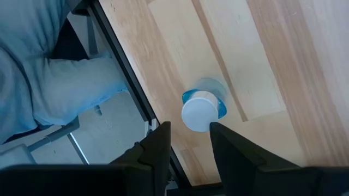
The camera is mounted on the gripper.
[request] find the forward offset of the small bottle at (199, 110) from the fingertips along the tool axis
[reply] The approach-axis offset between the TCP and the small bottle at (199, 110) is 14 mm.
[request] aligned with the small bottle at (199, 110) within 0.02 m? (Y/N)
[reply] Y.
